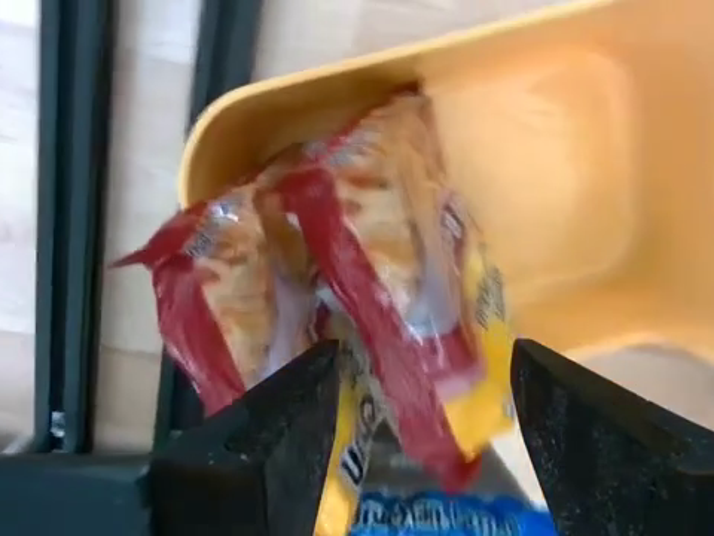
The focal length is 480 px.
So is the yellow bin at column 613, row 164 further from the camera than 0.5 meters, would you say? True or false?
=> false
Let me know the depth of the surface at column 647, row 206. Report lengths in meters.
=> 0.241 meters
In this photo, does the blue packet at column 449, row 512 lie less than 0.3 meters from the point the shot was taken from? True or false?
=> true
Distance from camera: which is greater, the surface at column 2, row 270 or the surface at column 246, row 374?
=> the surface at column 2, row 270
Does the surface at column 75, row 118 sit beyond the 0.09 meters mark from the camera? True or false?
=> true
